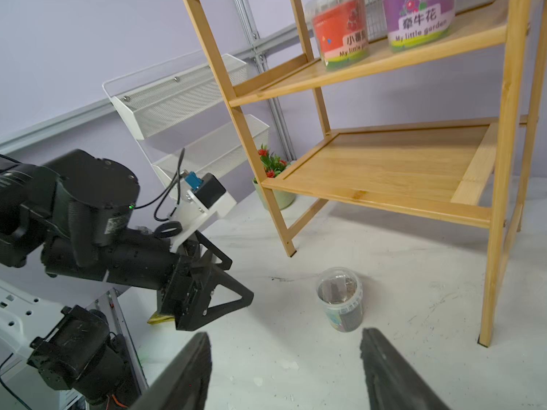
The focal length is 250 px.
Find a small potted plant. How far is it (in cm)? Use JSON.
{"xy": [275, 164], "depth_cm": 67.0}
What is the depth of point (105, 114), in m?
0.61
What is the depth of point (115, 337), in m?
0.51
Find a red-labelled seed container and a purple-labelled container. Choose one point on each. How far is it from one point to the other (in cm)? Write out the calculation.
Red-labelled seed container: at (335, 12), depth ≈ 25.5 cm
Purple-labelled container: at (420, 12), depth ≈ 20.6 cm
Gap in the image plane ≈ 7.1 cm
Depth gap = 25.5 - 20.6 = 4.9 cm
Distance = sqrt(gap in the image plane^2 + depth gap^2) = sqrt(7.1^2 + 4.9^2) = 8.6 cm
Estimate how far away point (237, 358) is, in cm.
39.3
